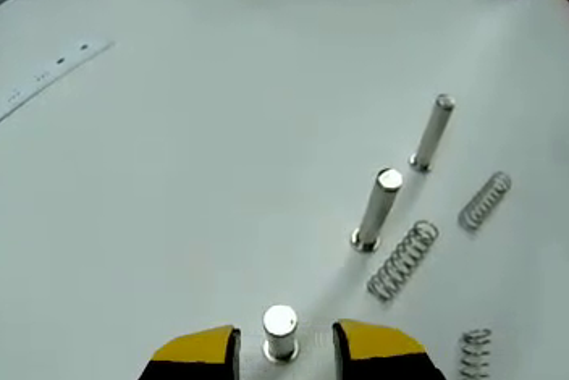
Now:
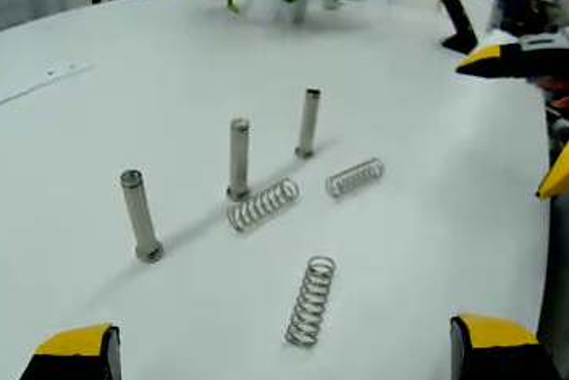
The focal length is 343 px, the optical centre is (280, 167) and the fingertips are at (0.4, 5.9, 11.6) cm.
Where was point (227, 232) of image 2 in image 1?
[368, 303]
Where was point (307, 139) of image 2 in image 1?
[428, 153]
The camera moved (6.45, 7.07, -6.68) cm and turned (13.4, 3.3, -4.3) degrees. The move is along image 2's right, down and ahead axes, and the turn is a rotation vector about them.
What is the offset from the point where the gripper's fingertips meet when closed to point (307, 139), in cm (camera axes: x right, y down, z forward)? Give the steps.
Match in image 1: (428, 153)
Lens distortion: small
Without the rotation = (428, 153) rotated by (-13.4, -3.3, 4.3) degrees = (406, 244)
Parallax in y = 244 - 139 = 105 px
Pixels from centre = 244 - 167 = 77 px
Depth = (focal length * move down - pixels from centre * move ahead) / parallax = (343 * 7.07 - 77 * (-6.68)) / 105 = (2425.01 - (-514.36)) / 105 = 2939.37 / 105 = 28.0 cm
Right of the camera = (x - centre x) * depth / focal length = (307 - 280) * 28.0 / 343 = 2.2 cm
Down from the camera = (y - centre y) * depth / focal length = (139 - 167) * 28.0 / 343 = -2.3 cm
From the fingertips = (right, down, depth) - fingertips = (2.2, -2.3, 28.0) - (0.4, 5.9, 11.6) = (1.8, -8.2, 16.4) cm
Between the fingers? no
